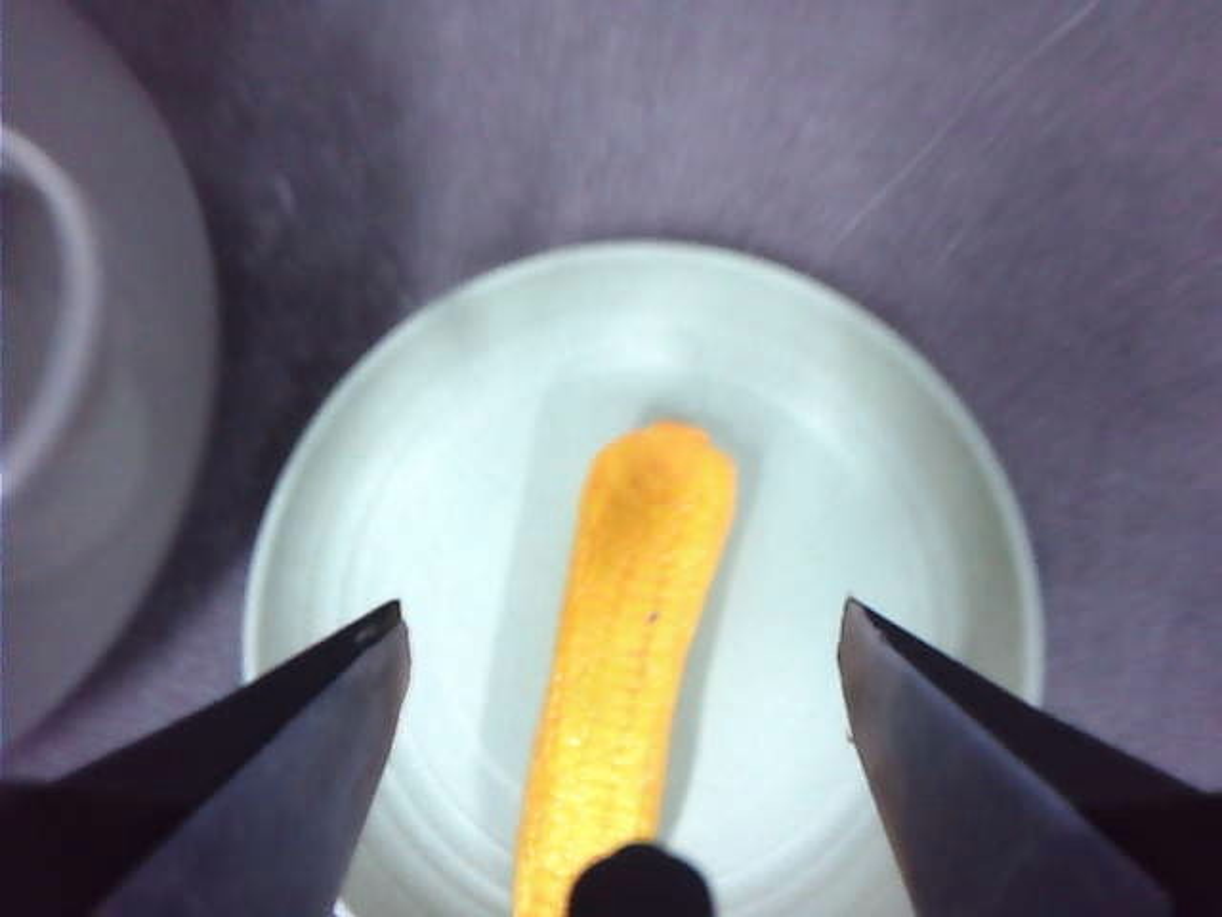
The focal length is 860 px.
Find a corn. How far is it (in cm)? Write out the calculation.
Pixel: (659, 486)
Edge pixels: (554, 660), (677, 687)
Size in pixels = √((677 − 554)² + (687 − 660)²) = 126 px
True size ≈ 3.0 cm
Distance from the camera = focal length × true size ÷ size in pixels = 860 × 3.0 ÷ 126 = 20.5 cm
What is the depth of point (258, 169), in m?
0.270
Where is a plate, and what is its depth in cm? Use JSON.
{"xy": [430, 486], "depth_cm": 24.6}
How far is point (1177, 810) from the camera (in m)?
0.067
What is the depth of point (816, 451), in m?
0.244
